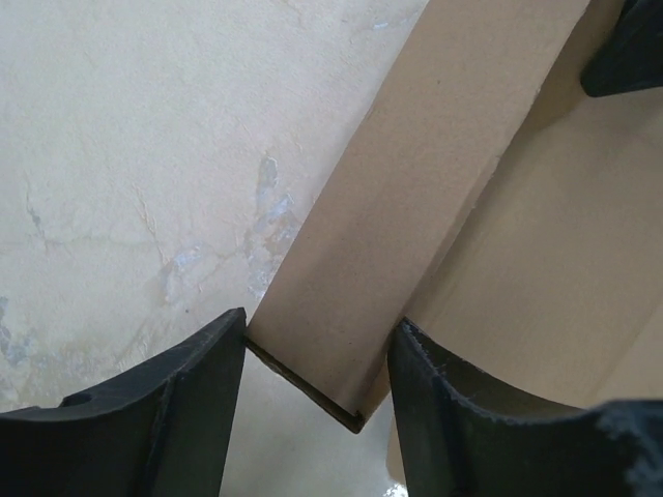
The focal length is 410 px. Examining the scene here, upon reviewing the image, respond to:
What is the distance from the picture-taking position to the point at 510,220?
0.217 metres

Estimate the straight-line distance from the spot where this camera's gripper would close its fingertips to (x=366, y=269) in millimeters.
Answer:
26

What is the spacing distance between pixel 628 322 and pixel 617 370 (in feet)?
0.082

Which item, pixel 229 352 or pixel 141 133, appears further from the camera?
pixel 141 133

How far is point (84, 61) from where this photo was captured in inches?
11.61

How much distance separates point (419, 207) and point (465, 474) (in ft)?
0.295

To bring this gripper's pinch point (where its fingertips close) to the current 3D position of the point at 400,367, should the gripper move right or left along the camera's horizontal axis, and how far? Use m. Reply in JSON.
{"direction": "right", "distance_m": 0.026}

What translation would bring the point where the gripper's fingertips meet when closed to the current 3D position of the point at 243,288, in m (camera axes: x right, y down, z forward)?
(-0.053, -0.001, 0.113)

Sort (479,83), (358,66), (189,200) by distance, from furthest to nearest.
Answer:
(189,200)
(358,66)
(479,83)

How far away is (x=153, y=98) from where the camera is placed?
28.0 centimetres

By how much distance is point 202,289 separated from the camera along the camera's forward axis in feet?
0.877

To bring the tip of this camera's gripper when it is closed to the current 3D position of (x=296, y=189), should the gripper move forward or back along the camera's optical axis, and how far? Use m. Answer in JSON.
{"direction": "forward", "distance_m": 0.106}

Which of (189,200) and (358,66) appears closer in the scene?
(358,66)

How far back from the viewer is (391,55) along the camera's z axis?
0.798 ft

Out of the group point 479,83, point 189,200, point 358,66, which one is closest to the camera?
point 479,83

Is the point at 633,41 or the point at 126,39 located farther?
the point at 126,39

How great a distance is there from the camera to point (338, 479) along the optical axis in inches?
9.56

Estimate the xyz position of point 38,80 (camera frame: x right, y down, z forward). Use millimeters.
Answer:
(-228, -131, 304)

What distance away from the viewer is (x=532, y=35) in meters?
0.132

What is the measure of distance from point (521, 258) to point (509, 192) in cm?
3.6

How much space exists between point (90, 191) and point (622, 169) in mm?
337

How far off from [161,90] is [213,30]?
5.5cm

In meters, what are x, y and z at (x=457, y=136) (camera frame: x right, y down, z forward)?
(0.038, -0.037, 0.128)

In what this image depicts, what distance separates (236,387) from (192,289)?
0.501ft

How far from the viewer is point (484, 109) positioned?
0.127 m

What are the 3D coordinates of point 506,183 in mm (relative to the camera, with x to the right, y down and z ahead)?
(91, -37, 218)

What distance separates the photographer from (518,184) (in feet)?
0.711
